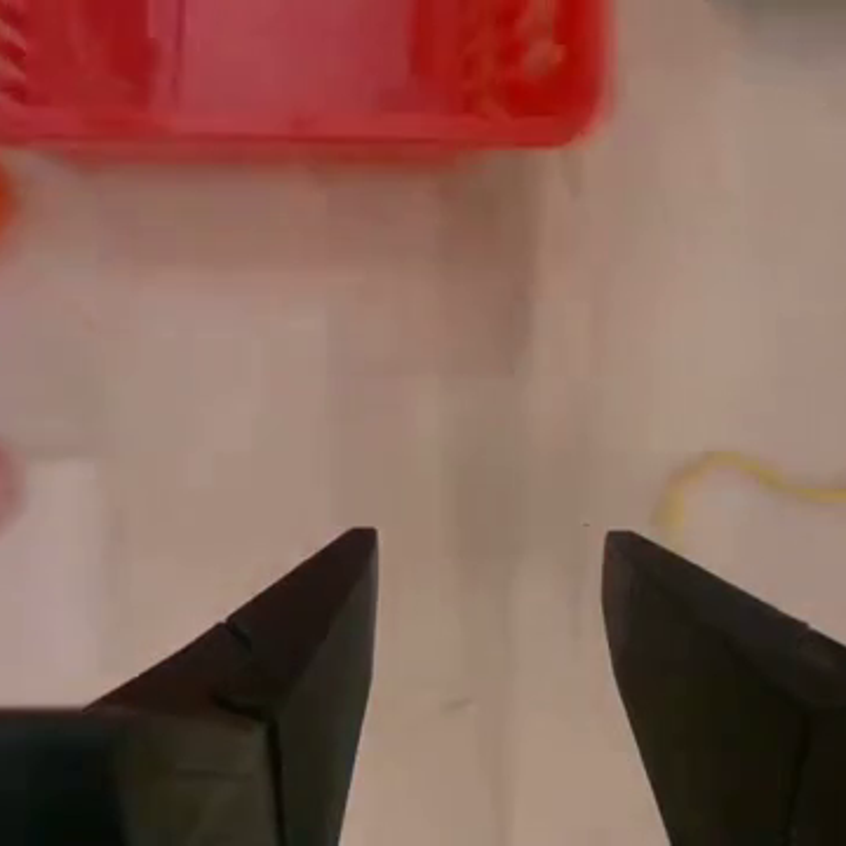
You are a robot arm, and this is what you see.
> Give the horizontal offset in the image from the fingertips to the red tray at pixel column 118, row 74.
It's 7.4 cm left.
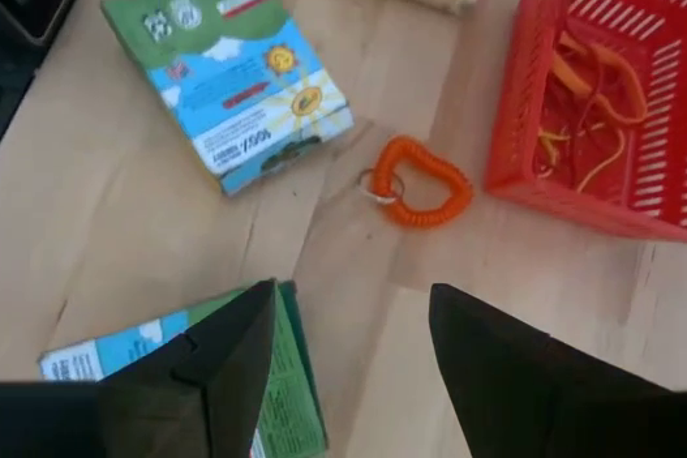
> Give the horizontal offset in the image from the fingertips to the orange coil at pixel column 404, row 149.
It's 3.3 cm right.
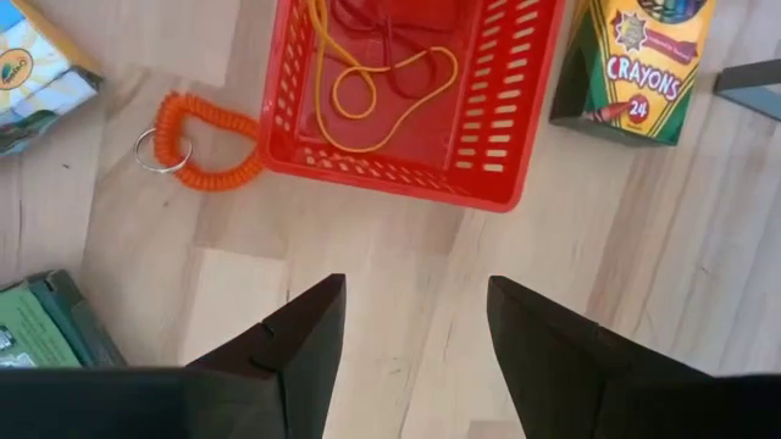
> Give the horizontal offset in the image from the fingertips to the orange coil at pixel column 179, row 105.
It's 10.4 cm left.
